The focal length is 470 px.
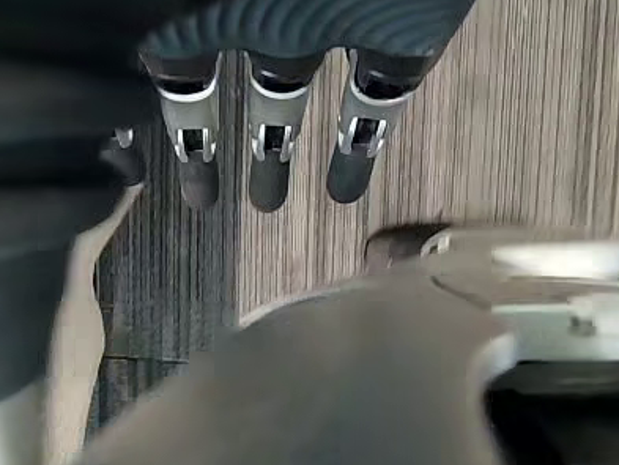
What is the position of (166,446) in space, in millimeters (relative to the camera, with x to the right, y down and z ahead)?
(-18, 27, 55)

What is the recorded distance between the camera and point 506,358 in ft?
0.240

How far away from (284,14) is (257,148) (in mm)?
84

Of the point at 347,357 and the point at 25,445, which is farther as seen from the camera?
the point at 347,357

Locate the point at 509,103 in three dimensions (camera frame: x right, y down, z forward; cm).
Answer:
(20.0, -12.8, 54.5)

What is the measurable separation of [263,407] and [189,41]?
0.176 ft

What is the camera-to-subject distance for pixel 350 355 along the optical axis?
0.070m

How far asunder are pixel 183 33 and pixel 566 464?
8.5cm

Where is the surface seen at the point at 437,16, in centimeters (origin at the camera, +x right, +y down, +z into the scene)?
(2.0, -3.5, 8.7)

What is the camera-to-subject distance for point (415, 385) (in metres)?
0.065

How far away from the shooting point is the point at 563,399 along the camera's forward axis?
0.082 meters

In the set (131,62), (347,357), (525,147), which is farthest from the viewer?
(525,147)

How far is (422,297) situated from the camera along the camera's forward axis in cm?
8.4

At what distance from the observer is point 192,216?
0.581 metres

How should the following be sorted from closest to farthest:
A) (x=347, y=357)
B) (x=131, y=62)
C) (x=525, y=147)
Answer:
(x=131, y=62), (x=347, y=357), (x=525, y=147)

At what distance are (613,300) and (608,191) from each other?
1.599ft

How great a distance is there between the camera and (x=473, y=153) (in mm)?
544

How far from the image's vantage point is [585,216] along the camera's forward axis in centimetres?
52.2

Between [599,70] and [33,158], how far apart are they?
0.601m

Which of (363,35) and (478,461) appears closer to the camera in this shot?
(478,461)

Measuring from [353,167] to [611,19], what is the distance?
511mm

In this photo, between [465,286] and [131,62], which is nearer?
[131,62]

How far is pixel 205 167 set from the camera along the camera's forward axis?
5.85 inches
